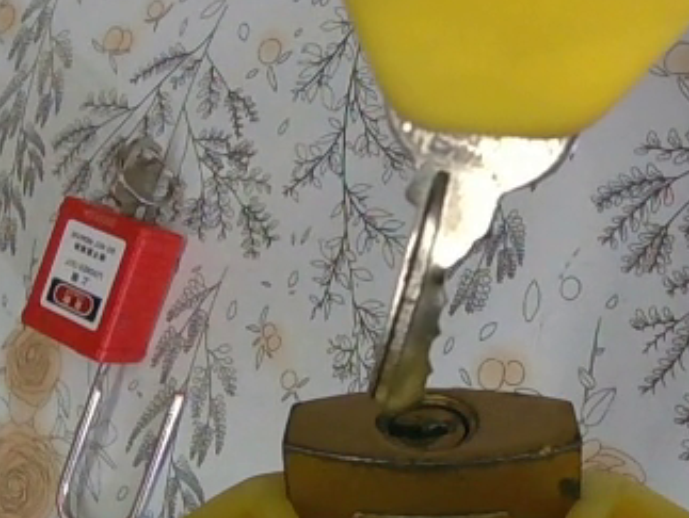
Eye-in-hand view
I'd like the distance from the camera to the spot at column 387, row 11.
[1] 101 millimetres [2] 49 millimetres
2
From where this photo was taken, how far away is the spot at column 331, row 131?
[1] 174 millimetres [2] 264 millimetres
2
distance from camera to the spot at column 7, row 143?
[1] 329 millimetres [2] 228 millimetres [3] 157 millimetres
1
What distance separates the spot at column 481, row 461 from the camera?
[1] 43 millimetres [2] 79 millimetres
2
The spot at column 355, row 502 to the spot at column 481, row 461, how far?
13 millimetres.
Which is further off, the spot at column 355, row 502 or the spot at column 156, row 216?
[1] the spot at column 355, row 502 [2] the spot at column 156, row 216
2
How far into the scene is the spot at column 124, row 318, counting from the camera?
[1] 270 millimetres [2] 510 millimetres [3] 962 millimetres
1
